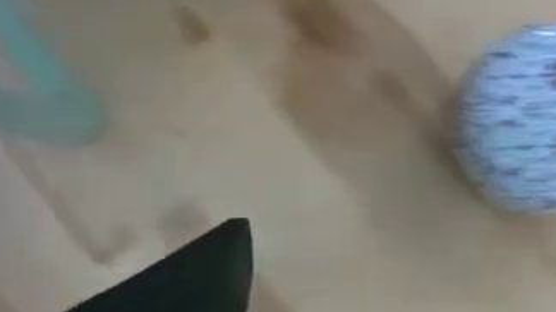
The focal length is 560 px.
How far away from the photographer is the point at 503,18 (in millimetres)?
209

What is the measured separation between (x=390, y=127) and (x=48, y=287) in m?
0.141

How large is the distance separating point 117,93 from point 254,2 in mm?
64

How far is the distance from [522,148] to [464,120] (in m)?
0.021

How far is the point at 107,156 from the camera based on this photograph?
22.9 cm

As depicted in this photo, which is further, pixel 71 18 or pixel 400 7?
pixel 71 18

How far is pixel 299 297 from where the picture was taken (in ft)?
0.682

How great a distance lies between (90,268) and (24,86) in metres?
0.077

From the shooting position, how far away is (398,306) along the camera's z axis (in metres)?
0.201

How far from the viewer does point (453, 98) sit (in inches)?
8.19

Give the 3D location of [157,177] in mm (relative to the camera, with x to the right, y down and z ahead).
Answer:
(-44, 8, 225)

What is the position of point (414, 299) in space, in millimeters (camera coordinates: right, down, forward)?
(50, 53, 200)

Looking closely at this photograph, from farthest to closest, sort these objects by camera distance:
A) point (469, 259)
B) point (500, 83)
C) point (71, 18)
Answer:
point (71, 18) → point (469, 259) → point (500, 83)

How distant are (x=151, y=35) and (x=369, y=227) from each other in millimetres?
115

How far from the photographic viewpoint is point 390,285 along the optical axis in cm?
20.2

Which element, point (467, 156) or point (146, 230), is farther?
point (146, 230)

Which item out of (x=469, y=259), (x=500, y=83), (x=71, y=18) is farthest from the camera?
(x=71, y=18)

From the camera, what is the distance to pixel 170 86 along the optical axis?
0.752 feet

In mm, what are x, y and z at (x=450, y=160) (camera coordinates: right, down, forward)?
(66, 2, 205)

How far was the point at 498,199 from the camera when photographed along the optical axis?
17.2 centimetres

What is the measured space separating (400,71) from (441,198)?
0.170 ft

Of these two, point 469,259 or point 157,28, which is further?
point 157,28

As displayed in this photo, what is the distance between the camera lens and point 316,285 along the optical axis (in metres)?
0.207
